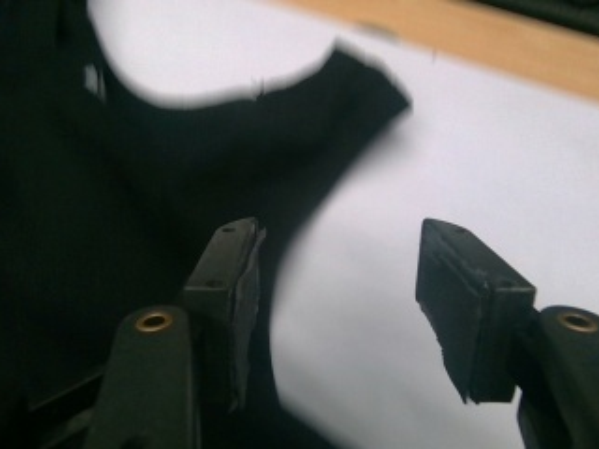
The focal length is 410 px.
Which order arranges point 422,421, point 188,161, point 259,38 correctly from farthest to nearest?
point 259,38
point 188,161
point 422,421

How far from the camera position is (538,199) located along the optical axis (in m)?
0.18

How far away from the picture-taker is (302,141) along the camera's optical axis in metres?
0.19

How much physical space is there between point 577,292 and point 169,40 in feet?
0.80

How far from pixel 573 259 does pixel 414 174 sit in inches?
2.92

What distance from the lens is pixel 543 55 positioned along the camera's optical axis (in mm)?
269

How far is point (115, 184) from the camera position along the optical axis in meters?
0.17

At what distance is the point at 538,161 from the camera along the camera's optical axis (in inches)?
7.66

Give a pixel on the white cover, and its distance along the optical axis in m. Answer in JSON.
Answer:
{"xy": [566, 208], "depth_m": 0.180}

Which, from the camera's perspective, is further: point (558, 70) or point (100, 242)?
point (558, 70)

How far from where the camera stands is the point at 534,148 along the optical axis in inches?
7.83

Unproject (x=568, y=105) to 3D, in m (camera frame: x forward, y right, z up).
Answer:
(0.216, 0.145, 0.064)

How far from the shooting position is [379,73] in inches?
8.27

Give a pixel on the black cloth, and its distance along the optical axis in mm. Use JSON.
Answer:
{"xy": [49, 208], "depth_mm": 158}

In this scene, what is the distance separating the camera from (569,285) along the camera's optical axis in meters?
0.16

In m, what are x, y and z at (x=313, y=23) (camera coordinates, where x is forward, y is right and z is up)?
(0.251, 0.009, 0.125)

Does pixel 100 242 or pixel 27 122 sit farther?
pixel 27 122

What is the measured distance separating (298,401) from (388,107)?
5.63 inches

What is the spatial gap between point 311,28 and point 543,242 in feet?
0.58
